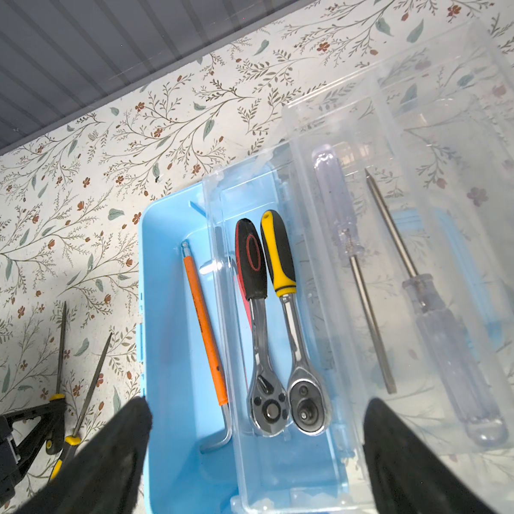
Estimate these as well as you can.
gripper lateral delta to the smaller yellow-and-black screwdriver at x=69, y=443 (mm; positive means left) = +214
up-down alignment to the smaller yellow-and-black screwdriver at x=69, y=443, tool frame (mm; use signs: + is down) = +251
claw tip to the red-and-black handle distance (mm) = 140
